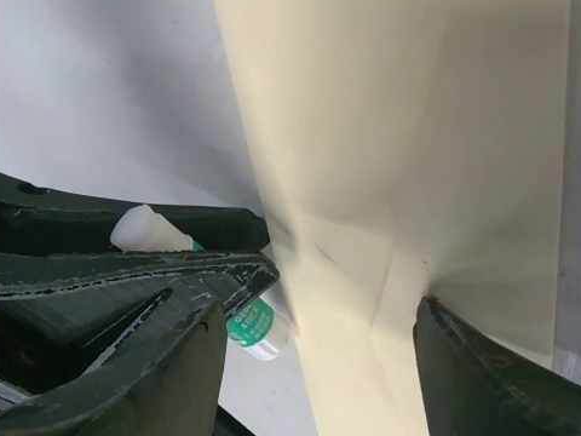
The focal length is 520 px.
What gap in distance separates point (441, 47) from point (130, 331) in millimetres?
124

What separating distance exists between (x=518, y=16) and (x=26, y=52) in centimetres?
31.8

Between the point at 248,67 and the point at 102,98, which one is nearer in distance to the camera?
the point at 248,67

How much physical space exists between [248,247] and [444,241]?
8.5 centimetres

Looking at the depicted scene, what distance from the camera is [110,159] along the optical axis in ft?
0.999

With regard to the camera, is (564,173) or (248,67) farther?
(248,67)

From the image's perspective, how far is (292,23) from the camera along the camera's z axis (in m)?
0.147

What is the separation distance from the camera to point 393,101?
0.131 meters

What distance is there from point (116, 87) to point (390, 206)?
0.538 feet

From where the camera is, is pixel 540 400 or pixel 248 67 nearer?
pixel 540 400

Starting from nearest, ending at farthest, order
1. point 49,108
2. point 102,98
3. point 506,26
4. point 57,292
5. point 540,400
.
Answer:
point 540,400, point 506,26, point 57,292, point 102,98, point 49,108

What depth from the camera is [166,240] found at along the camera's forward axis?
6.96 inches

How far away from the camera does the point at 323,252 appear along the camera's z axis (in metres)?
0.181

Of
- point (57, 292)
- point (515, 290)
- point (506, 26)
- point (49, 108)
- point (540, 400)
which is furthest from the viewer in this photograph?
point (49, 108)

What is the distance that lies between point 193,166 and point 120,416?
167 millimetres

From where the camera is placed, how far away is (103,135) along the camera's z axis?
0.296 meters

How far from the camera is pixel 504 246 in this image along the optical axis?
0.406 ft

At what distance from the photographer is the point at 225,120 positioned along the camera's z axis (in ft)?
0.637

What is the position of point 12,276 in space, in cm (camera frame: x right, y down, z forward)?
(-7.6, 1.6, 14.8)

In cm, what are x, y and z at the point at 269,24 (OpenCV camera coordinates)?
(-0.6, -5.6, 15.4)

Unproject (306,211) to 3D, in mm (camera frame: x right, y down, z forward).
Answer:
(6, -2, 179)

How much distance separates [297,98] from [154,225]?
0.062m

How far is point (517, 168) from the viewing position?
4.42 inches
